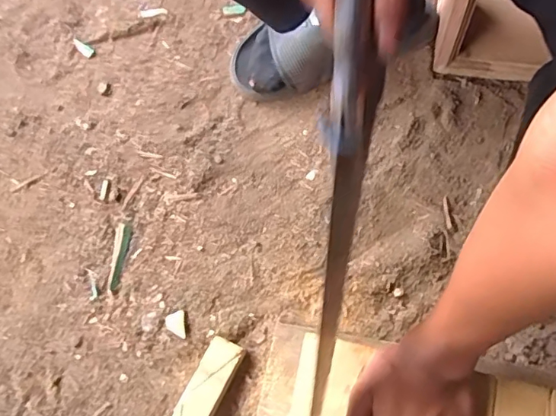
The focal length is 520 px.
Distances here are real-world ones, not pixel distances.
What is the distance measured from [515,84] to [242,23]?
0.365 metres

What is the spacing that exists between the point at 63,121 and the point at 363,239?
1.298ft

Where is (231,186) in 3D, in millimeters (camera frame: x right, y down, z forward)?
(-51, -24, 606)

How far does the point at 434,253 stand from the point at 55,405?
41.6 centimetres

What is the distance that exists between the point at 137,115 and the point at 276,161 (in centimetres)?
18.7

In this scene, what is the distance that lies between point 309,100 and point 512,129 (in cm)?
25.4

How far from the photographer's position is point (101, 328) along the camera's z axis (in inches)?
21.73

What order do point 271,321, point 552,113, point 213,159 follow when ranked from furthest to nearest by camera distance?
1. point 213,159
2. point 271,321
3. point 552,113

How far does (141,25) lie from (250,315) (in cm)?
42.0

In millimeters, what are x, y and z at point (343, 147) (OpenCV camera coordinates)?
(40, -35, 303)

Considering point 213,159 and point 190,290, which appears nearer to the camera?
point 190,290

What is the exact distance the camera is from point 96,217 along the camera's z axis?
0.602 m

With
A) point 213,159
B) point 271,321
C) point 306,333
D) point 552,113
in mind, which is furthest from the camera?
point 213,159

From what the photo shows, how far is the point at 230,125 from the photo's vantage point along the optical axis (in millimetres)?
644

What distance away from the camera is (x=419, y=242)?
56.5 centimetres

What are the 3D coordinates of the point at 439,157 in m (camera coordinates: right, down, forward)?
(0.197, -0.061, 0.610)

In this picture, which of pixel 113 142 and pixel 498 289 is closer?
pixel 498 289

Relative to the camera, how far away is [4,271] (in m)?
0.592

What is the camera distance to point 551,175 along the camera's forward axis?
0.191m

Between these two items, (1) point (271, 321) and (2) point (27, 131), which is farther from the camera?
(2) point (27, 131)

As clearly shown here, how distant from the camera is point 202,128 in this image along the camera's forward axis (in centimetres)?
64.2

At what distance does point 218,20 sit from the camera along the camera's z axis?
70.8 centimetres

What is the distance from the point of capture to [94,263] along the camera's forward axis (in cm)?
58.1
